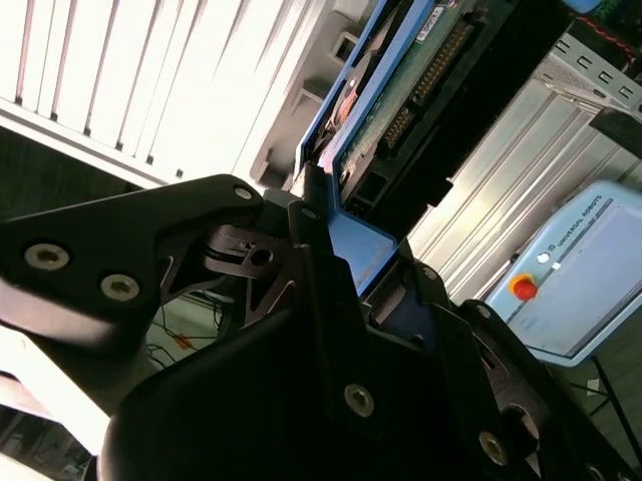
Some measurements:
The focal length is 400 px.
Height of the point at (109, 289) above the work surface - 43.1 centimeters
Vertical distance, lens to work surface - 48.4 centimeters
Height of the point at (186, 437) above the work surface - 45.2 centimeters
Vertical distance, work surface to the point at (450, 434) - 44.1 centimeters
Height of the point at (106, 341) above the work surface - 43.7 centimeters
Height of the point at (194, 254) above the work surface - 39.9 centimeters
